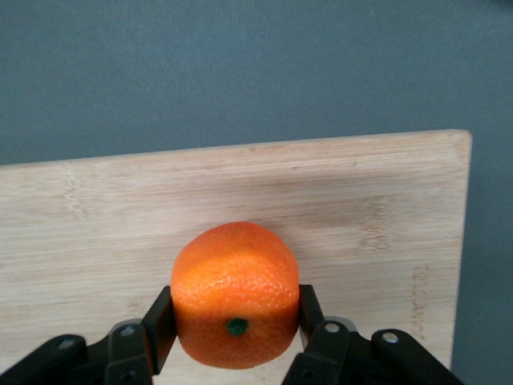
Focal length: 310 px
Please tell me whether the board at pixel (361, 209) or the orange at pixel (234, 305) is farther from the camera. The board sits farther back.
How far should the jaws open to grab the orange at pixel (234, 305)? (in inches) That'd be about 2 inches.
